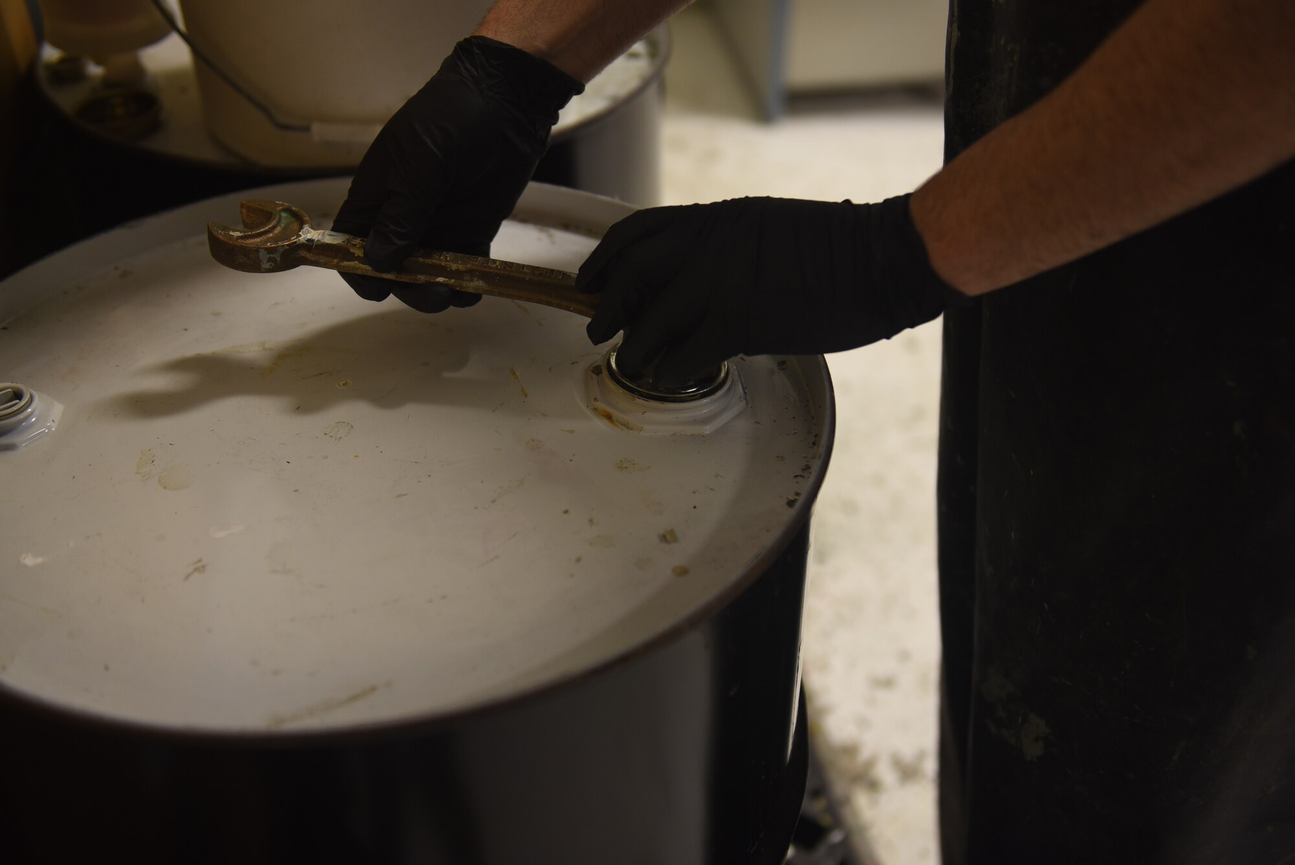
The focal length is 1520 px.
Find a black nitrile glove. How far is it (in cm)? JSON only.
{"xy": [759, 281], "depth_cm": 87.2}
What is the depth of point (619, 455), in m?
0.89
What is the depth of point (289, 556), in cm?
82.4
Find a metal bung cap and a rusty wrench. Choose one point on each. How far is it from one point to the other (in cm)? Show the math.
Metal bung cap: at (662, 400), depth ≈ 90.4 cm
Rusty wrench: at (343, 253), depth ≈ 92.0 cm
Gap in the image plane ≈ 21.3 cm
Depth gap = 92.0 - 90.4 = 1.6 cm
Total distance = sqrt(gap in the image plane^2 + depth gap^2) = sqrt(21.3^2 + 1.6^2) = 21.4 cm
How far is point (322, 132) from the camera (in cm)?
113.3
